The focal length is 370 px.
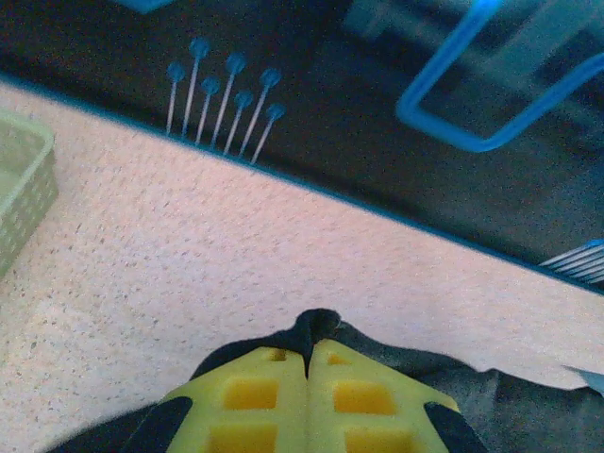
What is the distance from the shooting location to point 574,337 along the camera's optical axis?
0.55 meters

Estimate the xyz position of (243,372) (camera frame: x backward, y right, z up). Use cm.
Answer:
(-7.2, -1.1, -2.9)

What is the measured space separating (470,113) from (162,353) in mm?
382

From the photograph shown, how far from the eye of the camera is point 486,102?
1.187 ft

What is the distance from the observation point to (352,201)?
1.658ft

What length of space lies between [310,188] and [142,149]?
0.21m

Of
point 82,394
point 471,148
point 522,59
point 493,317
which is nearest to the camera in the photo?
point 82,394

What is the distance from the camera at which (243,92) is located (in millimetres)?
390

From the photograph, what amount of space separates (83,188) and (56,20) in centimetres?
16.0

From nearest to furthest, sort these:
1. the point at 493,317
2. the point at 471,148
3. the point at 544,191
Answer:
the point at 471,148 → the point at 544,191 → the point at 493,317

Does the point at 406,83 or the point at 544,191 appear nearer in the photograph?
the point at 406,83

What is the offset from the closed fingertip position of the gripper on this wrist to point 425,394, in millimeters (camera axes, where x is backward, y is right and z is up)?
(28, 21, 4)

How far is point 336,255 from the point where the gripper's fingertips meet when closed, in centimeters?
36.4

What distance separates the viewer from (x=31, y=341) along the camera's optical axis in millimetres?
302

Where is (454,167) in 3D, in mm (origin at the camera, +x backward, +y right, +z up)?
(-445, 185, 71)

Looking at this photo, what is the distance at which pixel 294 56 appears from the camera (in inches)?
13.66

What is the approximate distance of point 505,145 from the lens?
0.40 metres

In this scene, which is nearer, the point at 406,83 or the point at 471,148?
the point at 406,83

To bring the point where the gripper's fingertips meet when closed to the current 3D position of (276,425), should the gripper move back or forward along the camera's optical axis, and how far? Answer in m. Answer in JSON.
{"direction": "back", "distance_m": 0.037}

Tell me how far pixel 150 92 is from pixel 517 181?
0.45m

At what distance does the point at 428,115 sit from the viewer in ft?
1.26

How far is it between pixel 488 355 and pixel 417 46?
386 millimetres

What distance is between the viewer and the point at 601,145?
387 millimetres

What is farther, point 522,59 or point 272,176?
point 272,176

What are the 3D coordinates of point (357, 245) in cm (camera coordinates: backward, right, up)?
(-47.2, 7.1, -2.5)

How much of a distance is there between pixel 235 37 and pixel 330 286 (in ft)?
0.92

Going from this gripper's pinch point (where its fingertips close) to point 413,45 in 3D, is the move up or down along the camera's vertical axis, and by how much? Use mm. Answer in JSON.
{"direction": "up", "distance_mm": 194}
